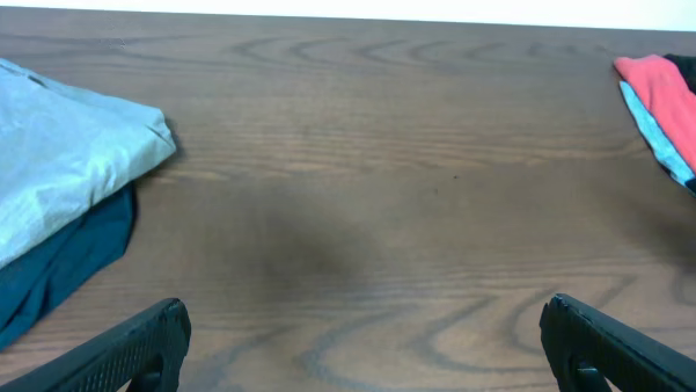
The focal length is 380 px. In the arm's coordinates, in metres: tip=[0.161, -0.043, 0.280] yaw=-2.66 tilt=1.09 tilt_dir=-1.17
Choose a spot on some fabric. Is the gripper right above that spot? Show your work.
Fabric: pixel (43, 276)
Spot straight below the gripper: below the image
Offset right in the image ≈ -0.250 m
Offset up in the image ≈ 0.099 m
Image right, in the arm's axes = (cos(yaw), sin(yaw)) = (cos(-2.66), sin(-2.66)) = (-0.886, -0.463)
Image up, in the arm's axes = (-sin(yaw), cos(yaw)) = (0.463, -0.886)
Move = offset right × image right + offset up × image up = -0.250 × (-0.886, -0.463) + 0.099 × (0.463, -0.886) = (0.267, 0.028) m
Target = tip + move = (0.161, -0.043) + (0.267, 0.028) = (0.428, -0.015) m
Distance to move = √(0.267² + 0.028²) = 0.268 m
Lined up (within 0.02 m)? 0.268 ≥ 0.02, so no
